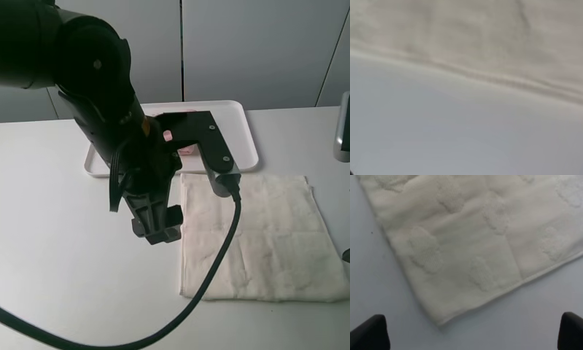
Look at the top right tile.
* **sensor-to-towel at (519, 18) distance:** 23.5 centimetres
* **the surface at (467, 64) camera range:** 24.2 centimetres
* **distance between the surface at (559, 37) and the towel at (519, 18):** 2.5 centimetres
* **line length the surface at (566, 29) to the surface at (529, 134):** 6.5 centimetres
* **camera range to the surface at (559, 37):** 23.3 centimetres
* **line length the surface at (483, 7) to the surface at (529, 165):** 9.7 centimetres
* **the surface at (483, 7) z-depth:** 23.6 centimetres
